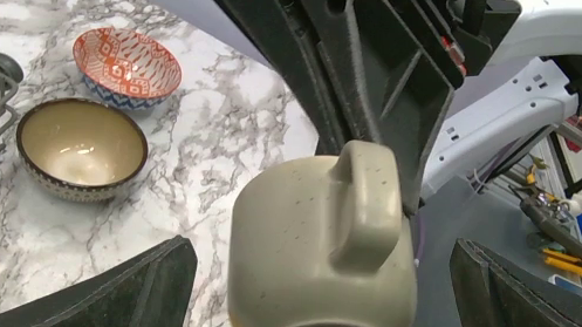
Question: From which side should air be blown at the blue-patterned bowl @ x=125, y=67 to move it away from the photo's middle, left or right?
Answer: right

Question: If this photo were cropped to just its right half, would most of the blue-patterned bowl @ x=125, y=67 survive the crop?
Answer: no

